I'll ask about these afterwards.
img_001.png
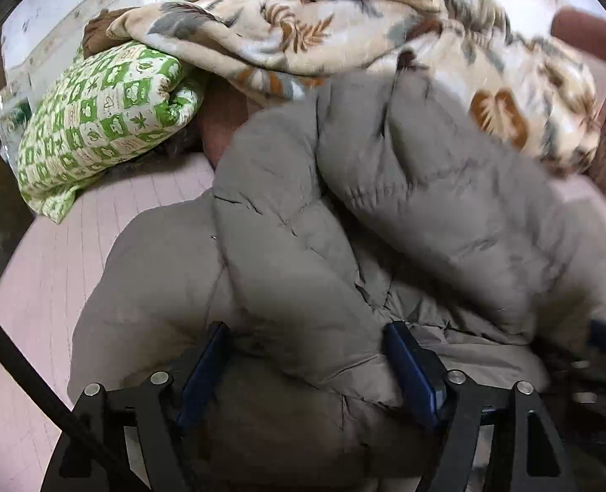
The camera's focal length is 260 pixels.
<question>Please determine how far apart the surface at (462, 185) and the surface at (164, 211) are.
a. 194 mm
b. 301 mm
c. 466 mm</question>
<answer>a</answer>
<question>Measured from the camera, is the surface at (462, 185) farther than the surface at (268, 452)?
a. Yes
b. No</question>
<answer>a</answer>
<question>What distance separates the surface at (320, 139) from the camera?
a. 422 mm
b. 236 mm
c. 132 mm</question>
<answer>c</answer>
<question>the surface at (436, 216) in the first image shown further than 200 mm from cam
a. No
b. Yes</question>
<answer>a</answer>
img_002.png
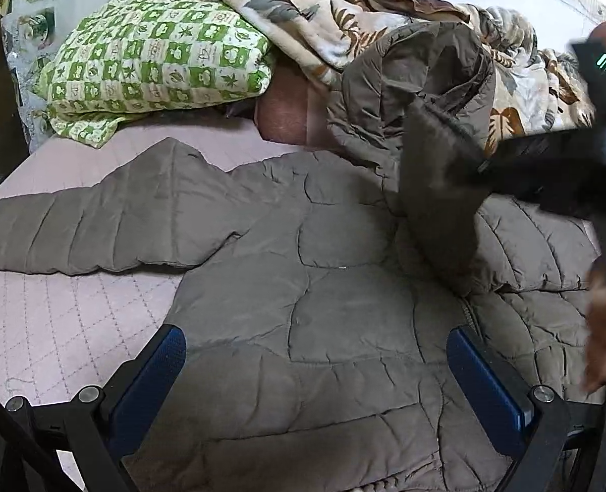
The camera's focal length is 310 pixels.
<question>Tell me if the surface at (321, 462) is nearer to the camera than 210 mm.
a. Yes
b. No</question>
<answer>a</answer>
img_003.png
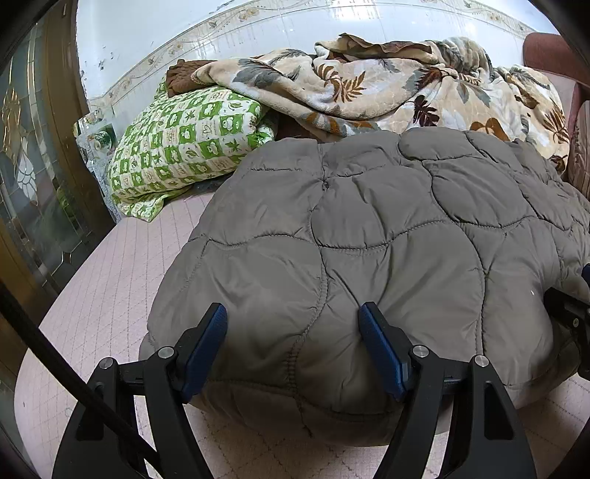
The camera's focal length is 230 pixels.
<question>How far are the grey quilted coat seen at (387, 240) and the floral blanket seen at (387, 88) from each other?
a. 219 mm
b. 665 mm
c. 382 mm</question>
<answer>c</answer>
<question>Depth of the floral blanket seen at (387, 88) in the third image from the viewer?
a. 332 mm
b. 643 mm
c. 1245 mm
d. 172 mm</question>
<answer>a</answer>
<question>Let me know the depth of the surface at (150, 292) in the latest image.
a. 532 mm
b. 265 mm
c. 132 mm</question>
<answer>b</answer>
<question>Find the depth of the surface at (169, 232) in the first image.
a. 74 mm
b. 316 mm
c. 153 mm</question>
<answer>c</answer>
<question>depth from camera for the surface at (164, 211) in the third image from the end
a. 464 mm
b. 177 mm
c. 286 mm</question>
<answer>b</answer>
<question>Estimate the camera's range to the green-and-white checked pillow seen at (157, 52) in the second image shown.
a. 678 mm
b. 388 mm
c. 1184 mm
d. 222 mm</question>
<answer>b</answer>
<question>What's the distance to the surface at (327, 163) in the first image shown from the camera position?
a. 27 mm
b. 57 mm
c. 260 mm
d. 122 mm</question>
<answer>d</answer>
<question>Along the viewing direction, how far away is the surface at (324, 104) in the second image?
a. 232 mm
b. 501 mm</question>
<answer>b</answer>
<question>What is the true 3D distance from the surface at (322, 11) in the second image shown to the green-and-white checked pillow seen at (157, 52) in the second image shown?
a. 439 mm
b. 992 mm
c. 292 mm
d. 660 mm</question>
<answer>c</answer>
